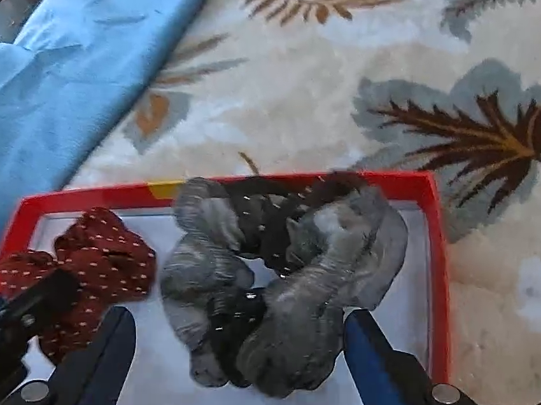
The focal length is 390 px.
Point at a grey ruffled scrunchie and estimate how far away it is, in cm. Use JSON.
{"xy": [335, 253], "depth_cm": 12.5}
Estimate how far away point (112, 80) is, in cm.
32.9
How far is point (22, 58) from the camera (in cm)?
40.6
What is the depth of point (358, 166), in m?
0.209
